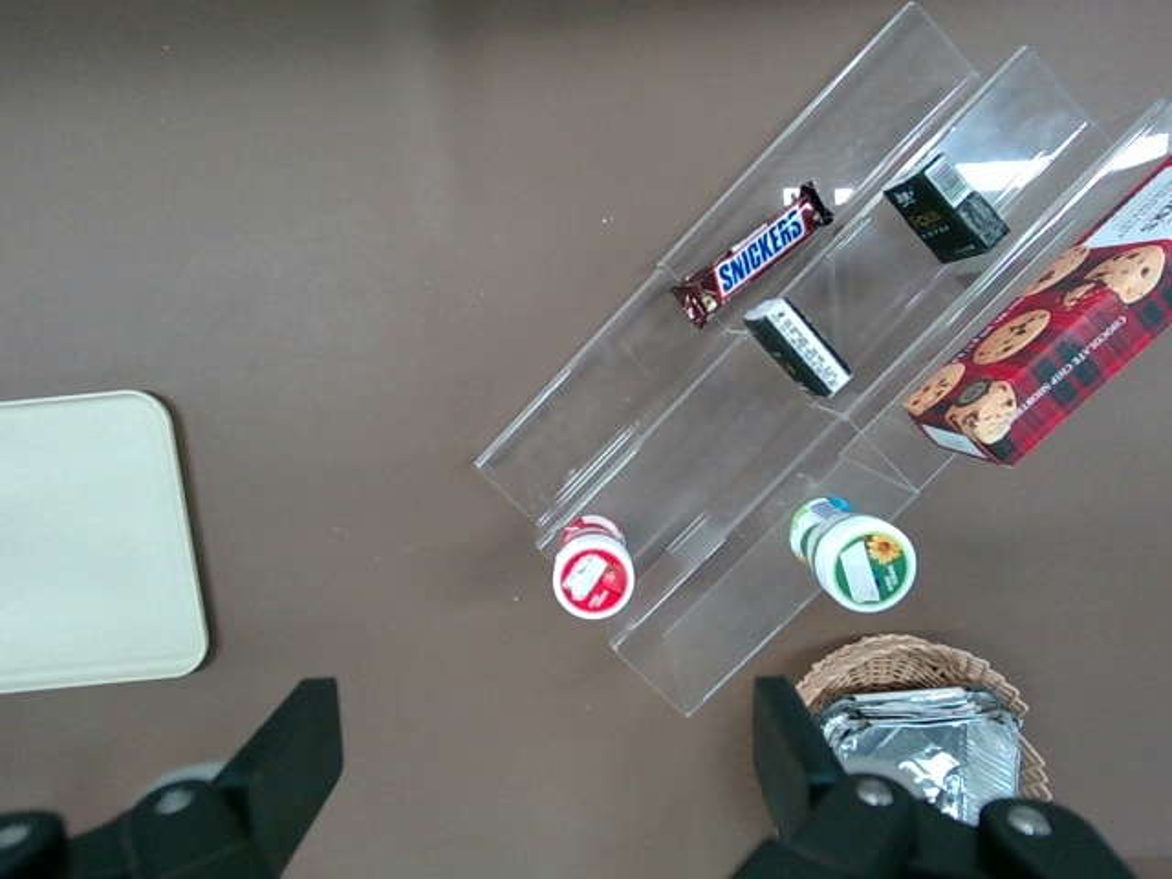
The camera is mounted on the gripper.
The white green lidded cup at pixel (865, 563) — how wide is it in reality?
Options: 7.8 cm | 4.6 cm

4.6 cm

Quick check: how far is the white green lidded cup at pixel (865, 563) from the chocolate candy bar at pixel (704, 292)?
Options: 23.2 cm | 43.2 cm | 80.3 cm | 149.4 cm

23.2 cm

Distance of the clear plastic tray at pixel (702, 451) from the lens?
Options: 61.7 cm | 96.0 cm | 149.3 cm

61.7 cm

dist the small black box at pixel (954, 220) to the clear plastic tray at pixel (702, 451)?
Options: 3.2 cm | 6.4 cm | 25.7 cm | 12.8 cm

25.7 cm

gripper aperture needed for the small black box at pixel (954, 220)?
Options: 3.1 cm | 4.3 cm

4.3 cm

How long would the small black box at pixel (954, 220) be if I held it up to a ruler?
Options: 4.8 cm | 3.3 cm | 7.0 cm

7.0 cm

